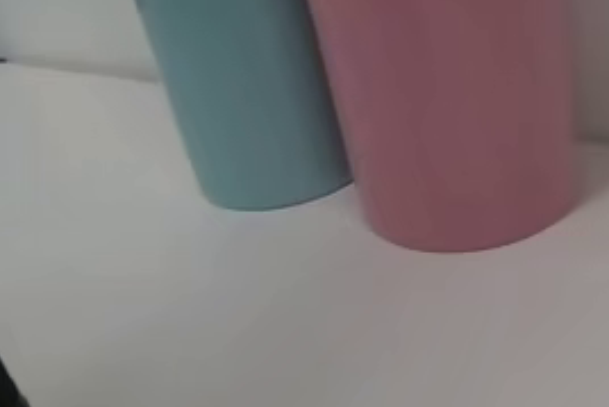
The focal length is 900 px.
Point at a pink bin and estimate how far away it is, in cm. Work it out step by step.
Location: (439, 14)
Opposite edges: (330, 79), (564, 15)
Span in pixels = sqrt((564 - 330)**2 + (79 - 15)**2) = 243 px
Actual span ~ 14.3 cm
Depth = focal length * actual span / span in pixels = 900 * 14.3 / 243 = 53.0 cm
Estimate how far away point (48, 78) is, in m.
1.051
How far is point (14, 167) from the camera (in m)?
0.834
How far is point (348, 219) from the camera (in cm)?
61.8
